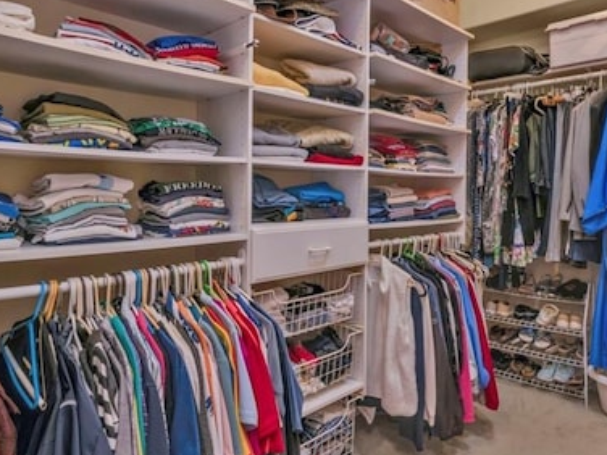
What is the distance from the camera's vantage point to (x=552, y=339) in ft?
8.71

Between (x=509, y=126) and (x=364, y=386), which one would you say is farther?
(x=509, y=126)

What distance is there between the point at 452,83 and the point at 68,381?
2.18 m

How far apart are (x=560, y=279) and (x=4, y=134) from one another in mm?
2930

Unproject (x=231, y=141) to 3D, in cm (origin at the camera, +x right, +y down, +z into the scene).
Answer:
(-25, -32, 159)

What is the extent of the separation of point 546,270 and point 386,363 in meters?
1.58

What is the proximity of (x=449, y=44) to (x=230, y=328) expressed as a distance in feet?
6.87

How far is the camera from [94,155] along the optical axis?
1.25 m

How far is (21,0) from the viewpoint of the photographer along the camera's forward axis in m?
1.39

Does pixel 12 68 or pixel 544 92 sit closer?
pixel 12 68

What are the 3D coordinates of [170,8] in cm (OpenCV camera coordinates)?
(-45, -75, 148)

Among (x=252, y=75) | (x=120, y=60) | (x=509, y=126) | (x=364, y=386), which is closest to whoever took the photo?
(x=120, y=60)

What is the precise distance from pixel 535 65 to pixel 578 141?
24.9 inches

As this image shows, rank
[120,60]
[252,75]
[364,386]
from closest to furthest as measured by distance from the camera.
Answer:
[120,60]
[252,75]
[364,386]

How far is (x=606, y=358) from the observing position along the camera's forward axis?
221 cm

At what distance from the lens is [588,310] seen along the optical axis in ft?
7.85

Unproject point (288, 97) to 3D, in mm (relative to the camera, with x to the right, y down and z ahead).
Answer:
(-52, -494, 1615)

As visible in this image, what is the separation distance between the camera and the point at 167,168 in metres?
1.72

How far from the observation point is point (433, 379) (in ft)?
6.09

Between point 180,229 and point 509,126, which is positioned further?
point 509,126

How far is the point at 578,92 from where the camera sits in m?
2.31

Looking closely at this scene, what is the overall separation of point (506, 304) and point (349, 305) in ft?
4.95

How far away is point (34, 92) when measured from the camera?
1453 mm
